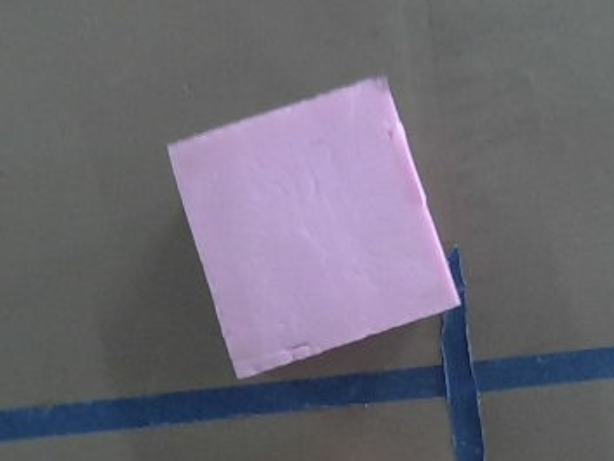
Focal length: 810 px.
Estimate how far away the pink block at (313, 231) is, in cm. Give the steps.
True span ≈ 6.2 cm
Edge pixels: (273, 110), (349, 341)
Apparent span = √((349 − 273)² + (341 − 110)²) = 243 px
Depth = focal length × true span / apparent span = 810 × 6.2 / 243 = 20.7 cm
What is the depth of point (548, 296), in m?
0.261
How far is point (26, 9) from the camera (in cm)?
27.4
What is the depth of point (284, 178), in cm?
20.6
